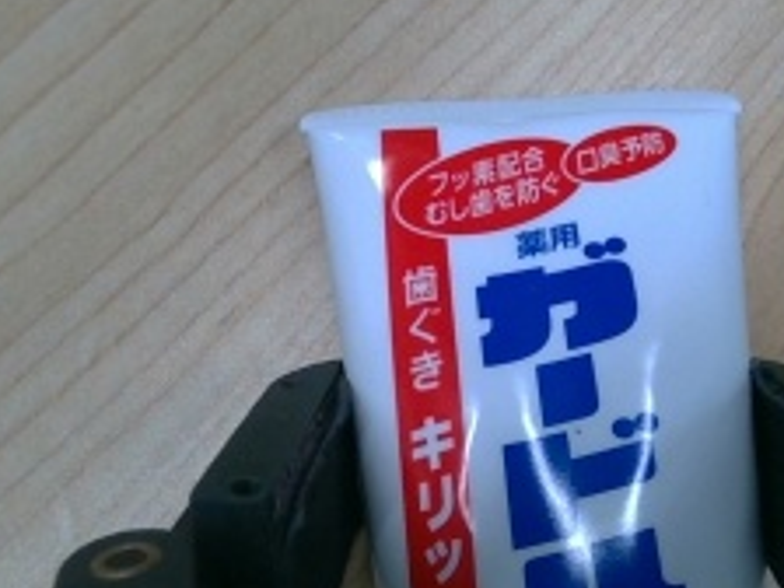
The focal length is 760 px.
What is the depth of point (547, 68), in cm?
11.5
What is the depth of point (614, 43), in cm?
11.5
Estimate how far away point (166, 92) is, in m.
0.113
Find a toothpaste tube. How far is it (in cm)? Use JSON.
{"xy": [533, 225], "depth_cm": 9.6}
